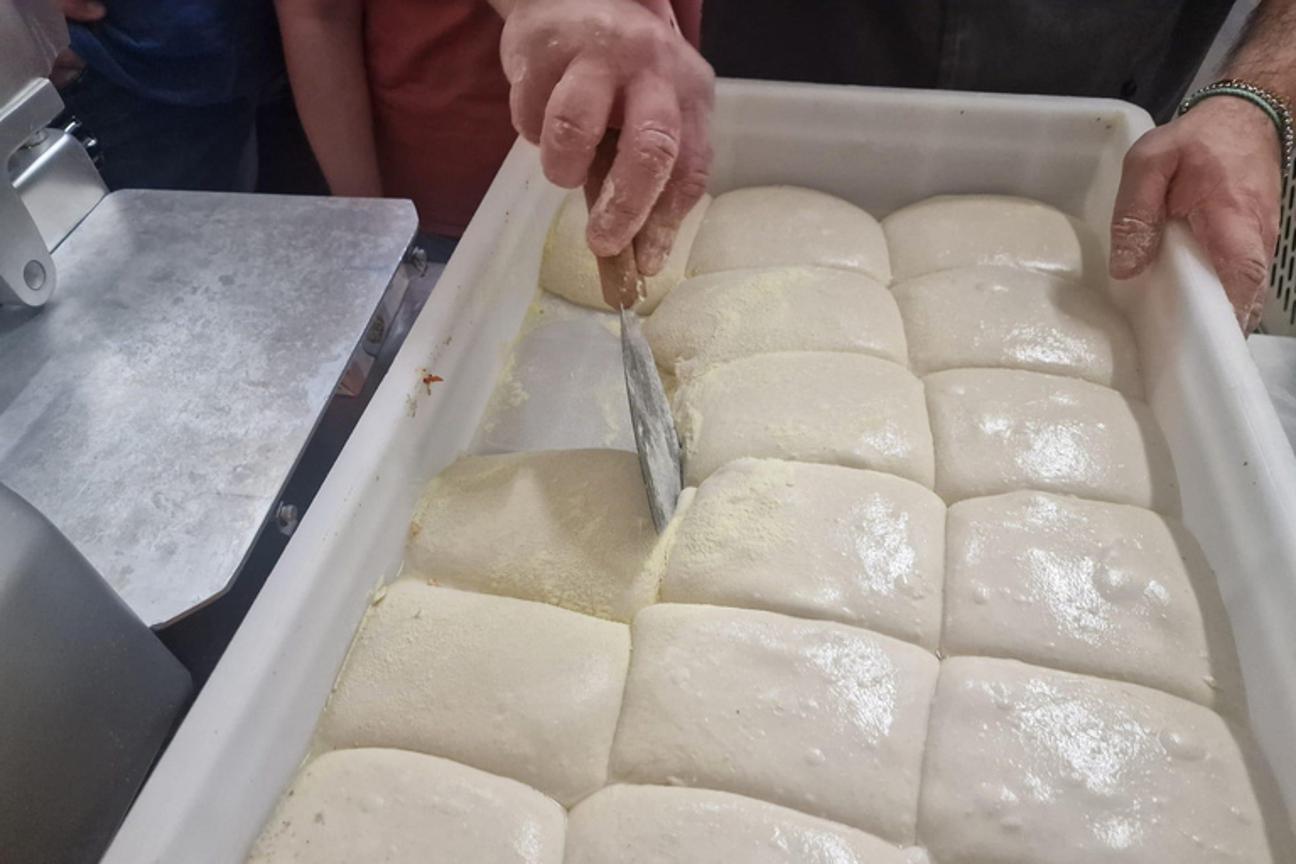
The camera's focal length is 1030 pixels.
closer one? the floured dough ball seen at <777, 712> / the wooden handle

Checking the floured dough ball seen at <777, 712> against the wooden handle, the one with less depth is the floured dough ball.

